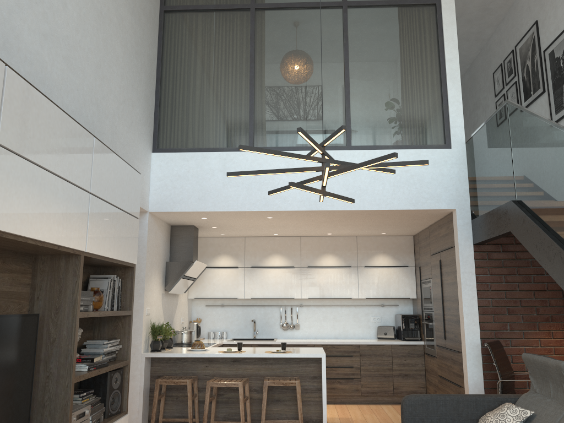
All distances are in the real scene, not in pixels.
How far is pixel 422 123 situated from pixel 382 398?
151 inches

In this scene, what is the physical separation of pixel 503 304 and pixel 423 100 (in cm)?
245

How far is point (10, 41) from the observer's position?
2.93 metres

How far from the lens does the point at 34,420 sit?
2.94 metres

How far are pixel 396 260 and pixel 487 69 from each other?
3540 millimetres

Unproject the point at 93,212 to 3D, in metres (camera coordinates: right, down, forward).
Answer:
(-1.26, 0.01, 3.26)

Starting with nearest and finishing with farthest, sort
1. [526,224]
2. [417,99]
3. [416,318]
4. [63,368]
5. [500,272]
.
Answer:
[63,368] < [526,224] < [500,272] < [417,99] < [416,318]

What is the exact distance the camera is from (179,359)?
5.45 meters

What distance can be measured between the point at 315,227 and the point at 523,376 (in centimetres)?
301

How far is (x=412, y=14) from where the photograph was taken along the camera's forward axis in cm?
594

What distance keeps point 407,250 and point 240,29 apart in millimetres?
3981

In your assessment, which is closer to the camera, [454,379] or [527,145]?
[527,145]

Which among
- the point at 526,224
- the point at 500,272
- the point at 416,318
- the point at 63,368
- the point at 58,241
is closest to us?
the point at 58,241

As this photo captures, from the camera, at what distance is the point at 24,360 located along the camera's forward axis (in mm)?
2781

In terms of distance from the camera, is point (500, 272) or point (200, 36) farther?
point (200, 36)

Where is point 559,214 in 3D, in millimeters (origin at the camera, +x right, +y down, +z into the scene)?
(2066, 23, 3638)

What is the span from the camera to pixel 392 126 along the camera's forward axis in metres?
5.68

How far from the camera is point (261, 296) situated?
291 inches

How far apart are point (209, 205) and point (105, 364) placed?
93.4 inches

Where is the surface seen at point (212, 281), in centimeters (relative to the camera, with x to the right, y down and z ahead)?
(-105, 107, 745)

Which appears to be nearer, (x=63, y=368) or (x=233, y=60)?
(x=63, y=368)

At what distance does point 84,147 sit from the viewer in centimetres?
313

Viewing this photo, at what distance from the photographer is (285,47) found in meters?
5.92
